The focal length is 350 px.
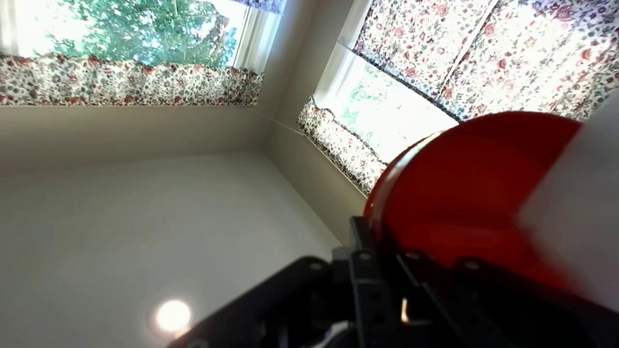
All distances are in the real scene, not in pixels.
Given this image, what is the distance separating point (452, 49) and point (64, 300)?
2050mm

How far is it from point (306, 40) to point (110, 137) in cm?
139.7

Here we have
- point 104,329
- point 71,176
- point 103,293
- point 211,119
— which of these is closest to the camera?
point 104,329

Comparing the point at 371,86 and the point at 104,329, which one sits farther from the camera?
the point at 371,86

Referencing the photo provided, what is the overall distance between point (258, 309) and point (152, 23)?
1.99 meters

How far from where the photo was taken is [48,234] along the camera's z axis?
168.0 centimetres

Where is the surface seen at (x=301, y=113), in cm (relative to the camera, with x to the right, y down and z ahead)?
(-6.8, -44.2, 255.6)

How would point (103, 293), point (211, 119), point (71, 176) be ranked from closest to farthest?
point (103, 293) → point (71, 176) → point (211, 119)

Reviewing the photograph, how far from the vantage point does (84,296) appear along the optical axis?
1533mm

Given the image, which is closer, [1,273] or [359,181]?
[1,273]

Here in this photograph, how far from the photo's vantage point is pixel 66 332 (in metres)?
1.41

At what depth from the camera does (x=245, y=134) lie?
8.888 feet

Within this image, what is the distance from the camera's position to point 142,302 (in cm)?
159.9

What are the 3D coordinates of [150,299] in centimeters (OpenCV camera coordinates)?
(-73.5, 57.4, 162.4)

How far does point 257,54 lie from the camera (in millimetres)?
2276

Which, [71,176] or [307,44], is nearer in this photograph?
[71,176]

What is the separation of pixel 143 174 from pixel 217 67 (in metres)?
0.80

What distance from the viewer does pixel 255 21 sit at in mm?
2133

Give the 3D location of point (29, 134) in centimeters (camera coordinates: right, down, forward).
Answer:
(-140.2, -20.1, 176.2)

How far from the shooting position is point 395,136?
1.98m

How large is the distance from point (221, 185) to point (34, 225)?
1.01 meters

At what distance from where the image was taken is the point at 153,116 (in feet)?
6.92

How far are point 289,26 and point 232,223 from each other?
4.343ft
